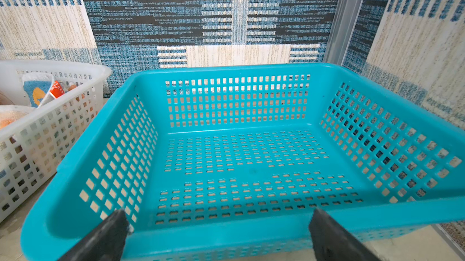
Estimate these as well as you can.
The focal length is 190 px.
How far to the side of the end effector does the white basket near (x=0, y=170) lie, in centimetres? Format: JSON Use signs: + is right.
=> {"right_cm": -22.1}
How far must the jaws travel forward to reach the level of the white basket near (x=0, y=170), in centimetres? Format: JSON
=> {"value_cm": 8.9}
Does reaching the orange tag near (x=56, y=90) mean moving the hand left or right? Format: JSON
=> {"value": "left"}
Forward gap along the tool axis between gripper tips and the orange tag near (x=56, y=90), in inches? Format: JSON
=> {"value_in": 6.8}
